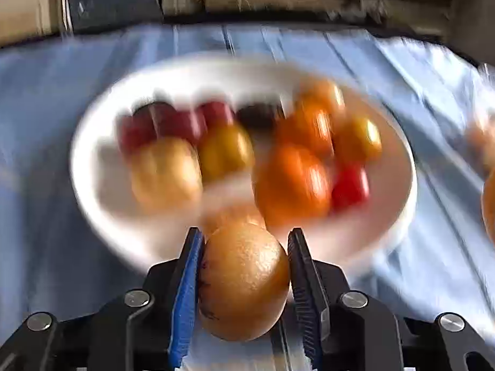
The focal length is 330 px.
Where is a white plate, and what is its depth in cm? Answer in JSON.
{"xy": [344, 239], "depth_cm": 20.4}
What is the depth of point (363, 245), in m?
0.19
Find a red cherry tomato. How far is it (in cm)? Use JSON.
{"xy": [350, 189], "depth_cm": 21.3}
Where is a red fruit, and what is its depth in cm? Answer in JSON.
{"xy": [187, 124], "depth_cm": 23.1}
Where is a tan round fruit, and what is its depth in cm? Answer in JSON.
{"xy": [243, 278], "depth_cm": 10.1}
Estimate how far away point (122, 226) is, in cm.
18.7
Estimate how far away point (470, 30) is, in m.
1.34
